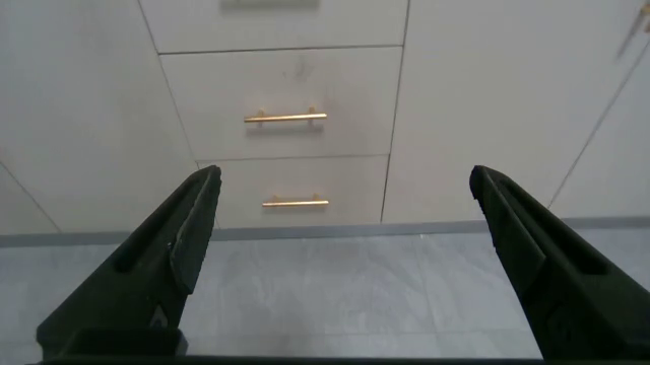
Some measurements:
Tip to tip, the drawer at column 339, row 81 measures about 41.9 centimetres.
Between the drawer at column 339, row 81 and the gold handle at column 274, row 203, the lens is nearest to the drawer.
